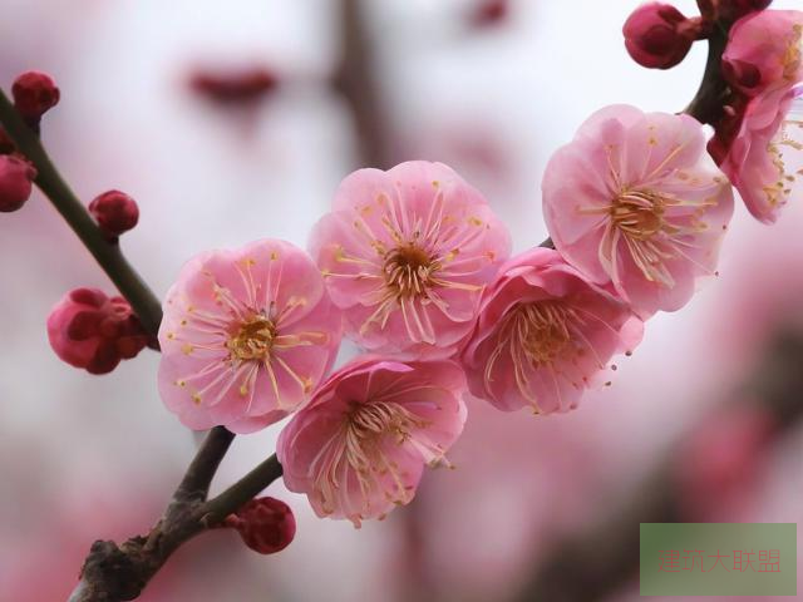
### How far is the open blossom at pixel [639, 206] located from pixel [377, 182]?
I'd say 3.2cm.

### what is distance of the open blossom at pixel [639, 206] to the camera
Roughly 18.8cm from the viewpoint.

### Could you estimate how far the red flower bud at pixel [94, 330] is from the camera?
Approximately 19.3cm.

